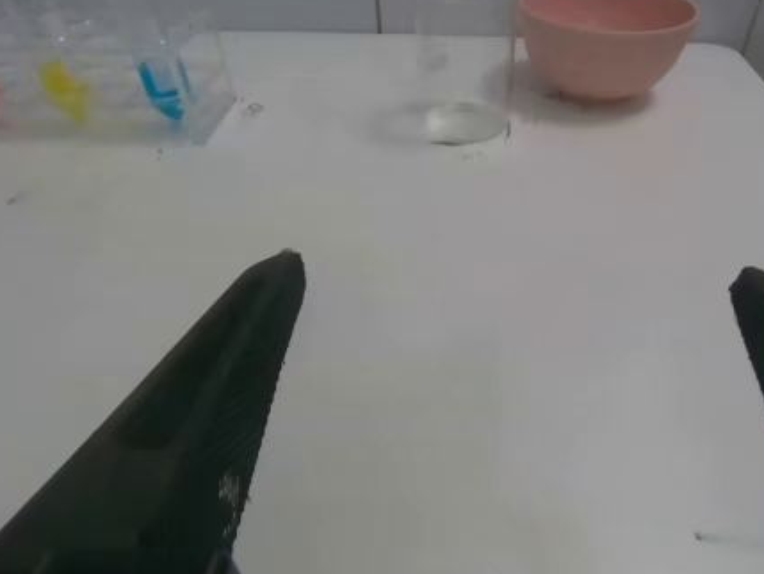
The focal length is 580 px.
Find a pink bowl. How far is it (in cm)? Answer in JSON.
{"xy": [602, 15], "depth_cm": 54.1}
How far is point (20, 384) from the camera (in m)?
0.273
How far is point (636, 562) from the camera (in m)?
0.218
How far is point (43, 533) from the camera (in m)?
0.064
